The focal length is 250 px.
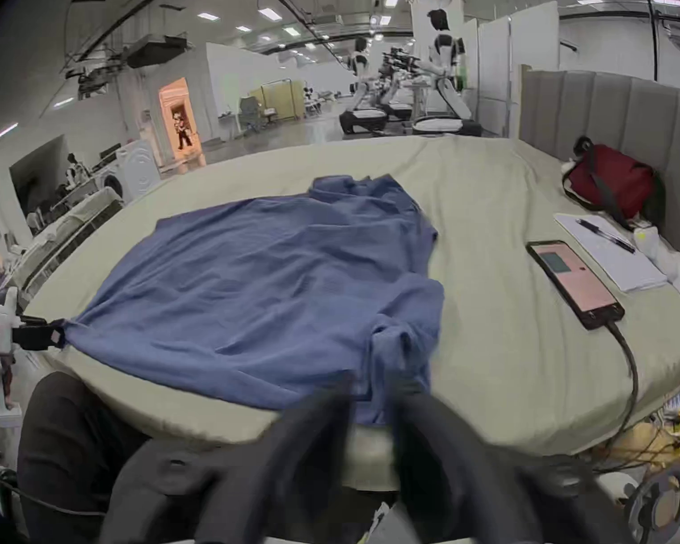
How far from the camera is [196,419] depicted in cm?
18.6

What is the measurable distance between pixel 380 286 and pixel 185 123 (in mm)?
8610

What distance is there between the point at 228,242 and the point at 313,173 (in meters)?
0.363

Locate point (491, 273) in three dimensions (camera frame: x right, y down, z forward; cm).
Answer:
(18.7, 0.3, 27.6)

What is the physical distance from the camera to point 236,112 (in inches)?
237.75

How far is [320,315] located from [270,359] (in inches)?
2.69

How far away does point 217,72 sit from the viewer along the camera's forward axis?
5.018m

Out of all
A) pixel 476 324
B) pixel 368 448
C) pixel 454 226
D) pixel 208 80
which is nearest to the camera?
pixel 368 448

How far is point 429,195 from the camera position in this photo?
46.3 centimetres

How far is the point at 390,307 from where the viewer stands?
0.243m

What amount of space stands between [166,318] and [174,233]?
0.931ft

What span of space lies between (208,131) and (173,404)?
7876 mm

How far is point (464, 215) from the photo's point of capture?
15.31 inches

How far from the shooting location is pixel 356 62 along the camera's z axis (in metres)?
2.794

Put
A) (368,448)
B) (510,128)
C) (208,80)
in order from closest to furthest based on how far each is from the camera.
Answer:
(368,448)
(510,128)
(208,80)

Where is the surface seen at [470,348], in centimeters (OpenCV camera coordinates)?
(12.0, 7.3, 20.9)

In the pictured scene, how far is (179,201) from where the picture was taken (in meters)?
0.754

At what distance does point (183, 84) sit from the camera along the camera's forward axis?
507.6 centimetres

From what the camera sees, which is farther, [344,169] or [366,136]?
[366,136]

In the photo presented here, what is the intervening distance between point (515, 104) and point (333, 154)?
292.5 centimetres

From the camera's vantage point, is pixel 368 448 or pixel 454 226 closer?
pixel 368 448

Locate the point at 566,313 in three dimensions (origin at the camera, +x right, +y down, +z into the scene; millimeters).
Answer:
(251, 50, 204)

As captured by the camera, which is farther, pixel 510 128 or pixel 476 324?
pixel 510 128
